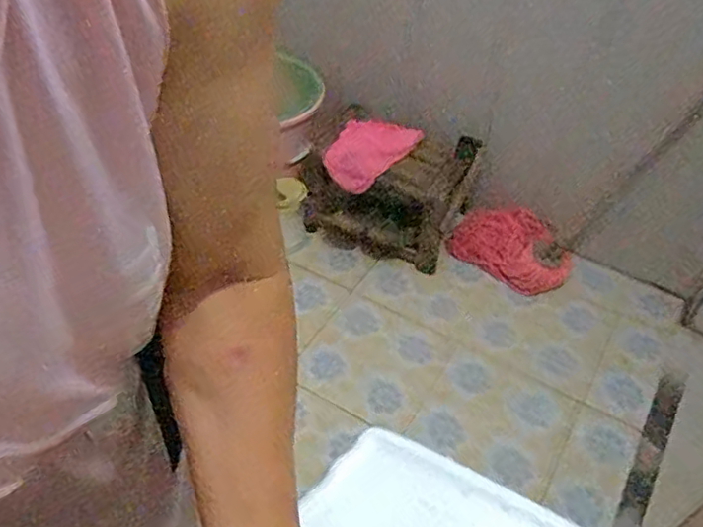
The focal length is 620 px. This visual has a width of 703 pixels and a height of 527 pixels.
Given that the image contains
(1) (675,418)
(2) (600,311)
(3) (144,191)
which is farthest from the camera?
(2) (600,311)

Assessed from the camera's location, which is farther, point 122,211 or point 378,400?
point 378,400

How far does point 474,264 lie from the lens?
5.228ft

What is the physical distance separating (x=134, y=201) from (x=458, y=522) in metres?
0.294

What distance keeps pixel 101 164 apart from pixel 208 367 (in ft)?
0.522

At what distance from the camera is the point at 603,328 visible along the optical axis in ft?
4.762

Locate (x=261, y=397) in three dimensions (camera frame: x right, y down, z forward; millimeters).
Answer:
(-52, 78, 359)

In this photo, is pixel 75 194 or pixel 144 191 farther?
pixel 144 191

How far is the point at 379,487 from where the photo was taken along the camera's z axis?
1.387 ft

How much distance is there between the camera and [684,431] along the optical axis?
132.8 centimetres

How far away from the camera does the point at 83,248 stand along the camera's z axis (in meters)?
0.252

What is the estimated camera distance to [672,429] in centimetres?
133.7

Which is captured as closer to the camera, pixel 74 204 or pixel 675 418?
pixel 74 204

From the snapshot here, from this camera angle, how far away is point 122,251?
26.8cm

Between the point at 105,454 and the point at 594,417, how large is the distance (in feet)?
3.795

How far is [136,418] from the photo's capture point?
45.0cm

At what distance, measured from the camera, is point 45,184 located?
22.0cm

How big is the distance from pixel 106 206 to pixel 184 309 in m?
0.114

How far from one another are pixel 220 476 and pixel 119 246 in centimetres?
15.9

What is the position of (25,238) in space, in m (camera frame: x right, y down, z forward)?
(-0.120, -0.009, 0.229)

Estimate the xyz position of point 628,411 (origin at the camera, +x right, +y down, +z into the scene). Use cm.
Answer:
(60.2, 32.1, 133.9)

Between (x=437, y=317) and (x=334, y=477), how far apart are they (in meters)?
1.110

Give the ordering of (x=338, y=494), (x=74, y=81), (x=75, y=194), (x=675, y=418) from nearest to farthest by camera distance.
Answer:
(x=74, y=81) < (x=75, y=194) < (x=338, y=494) < (x=675, y=418)
